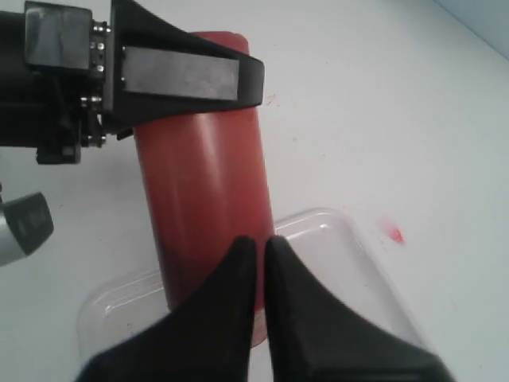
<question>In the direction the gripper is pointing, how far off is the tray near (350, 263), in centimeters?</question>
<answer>The gripper's remaining advance to be level with the tray near (350, 263) is 21.7 centimeters.</answer>
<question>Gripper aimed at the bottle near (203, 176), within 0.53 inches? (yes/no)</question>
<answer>no</answer>
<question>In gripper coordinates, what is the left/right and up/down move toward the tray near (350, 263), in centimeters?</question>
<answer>The in-plane displacement from the gripper axis to the tray near (350, 263) amounts to 9.2 centimeters to the right and 13.4 centimeters down.</answer>
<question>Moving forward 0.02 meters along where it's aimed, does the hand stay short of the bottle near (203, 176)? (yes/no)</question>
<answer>yes</answer>
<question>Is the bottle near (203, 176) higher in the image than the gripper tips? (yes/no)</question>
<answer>Yes.</answer>
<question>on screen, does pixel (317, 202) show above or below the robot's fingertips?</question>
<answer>In the frame, pixel (317, 202) is above the robot's fingertips.</answer>
